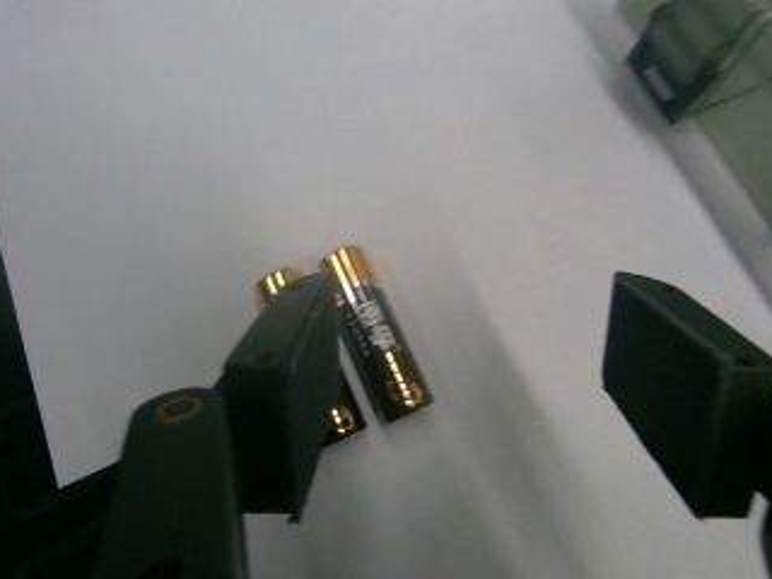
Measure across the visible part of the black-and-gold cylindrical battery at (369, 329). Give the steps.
Physical span: about 5.0 cm
Endpoints: (334, 251), (408, 413)
Span in pixels = sqrt((408 - 334)^2 + (413 - 251)^2) = 178 px
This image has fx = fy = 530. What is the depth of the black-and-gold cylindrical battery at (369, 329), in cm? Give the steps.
Distance from the camera = focal length * physical span / span in pixels = 530 * 5.0 / 178 = 14.9 cm
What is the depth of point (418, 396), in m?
0.140
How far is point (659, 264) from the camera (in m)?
0.159
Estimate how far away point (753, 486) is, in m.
0.070
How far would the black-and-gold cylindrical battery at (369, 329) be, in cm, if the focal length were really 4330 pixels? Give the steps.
Distance from the camera = focal length * physical span / span in pixels = 4330 * 5.0 / 178 = 121.6 cm
